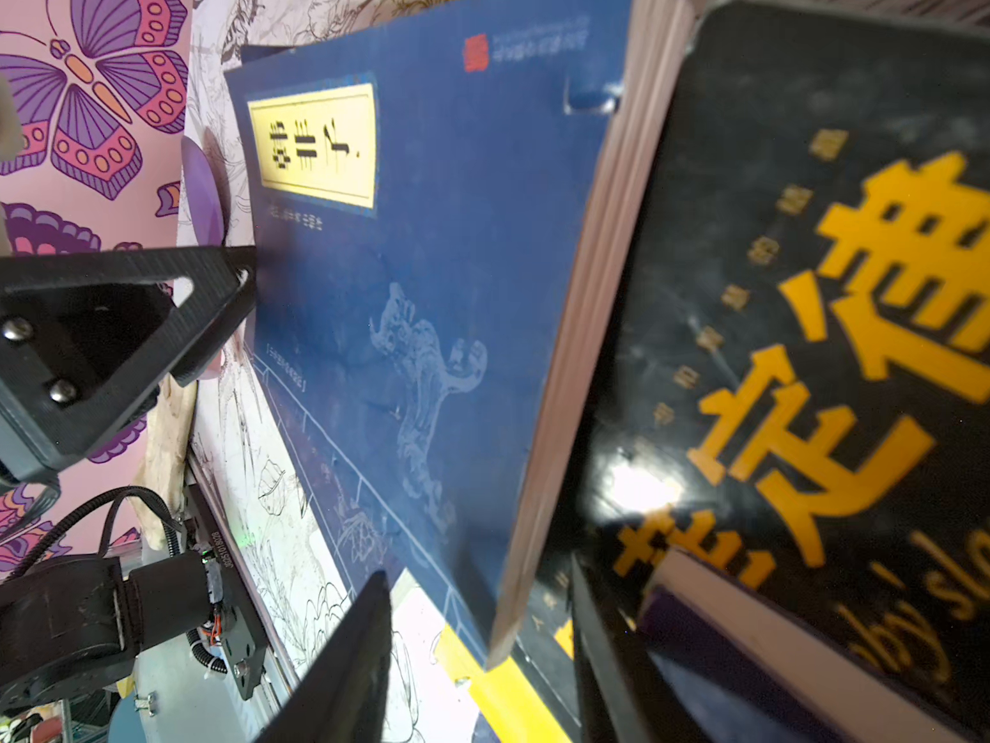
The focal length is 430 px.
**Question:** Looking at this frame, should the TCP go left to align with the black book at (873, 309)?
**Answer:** no

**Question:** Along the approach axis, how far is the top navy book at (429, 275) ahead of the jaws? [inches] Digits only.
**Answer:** 1.7

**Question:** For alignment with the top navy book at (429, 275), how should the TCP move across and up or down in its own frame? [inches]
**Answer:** left by 0.4, then up by 2.1

